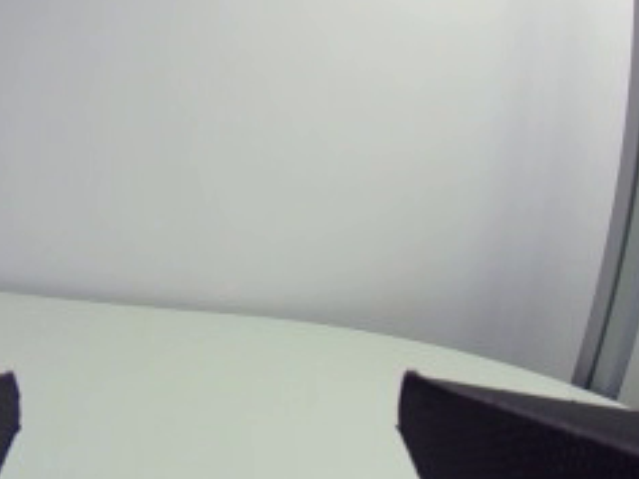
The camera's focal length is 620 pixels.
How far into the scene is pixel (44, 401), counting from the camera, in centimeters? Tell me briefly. From the viewpoint of this photo, pixel (44, 401) is 47.3 centimeters away.
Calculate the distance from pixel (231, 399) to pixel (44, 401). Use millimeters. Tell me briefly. Taking depth into account, pixel (231, 399) and pixel (44, 401) are 170 millimeters apart.
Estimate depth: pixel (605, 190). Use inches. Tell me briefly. Seen from the camera, pixel (605, 190) lies at a depth of 36.6 inches.
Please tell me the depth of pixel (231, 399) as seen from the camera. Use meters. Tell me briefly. The camera is separated from pixel (231, 399) by 0.552 meters.
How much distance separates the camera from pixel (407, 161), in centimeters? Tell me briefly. The estimated depth of pixel (407, 161) from the camera is 83.9 centimeters.
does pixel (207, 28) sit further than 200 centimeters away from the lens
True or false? False.
